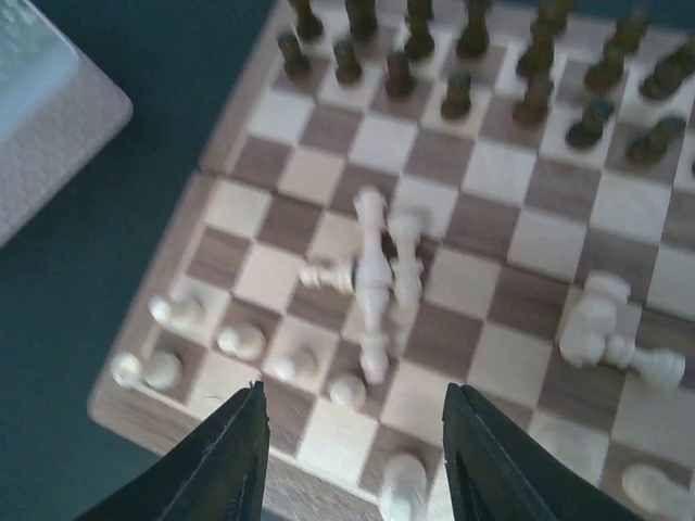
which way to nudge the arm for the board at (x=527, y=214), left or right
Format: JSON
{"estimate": "right"}
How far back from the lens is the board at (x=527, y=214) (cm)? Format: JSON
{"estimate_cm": 20.3}
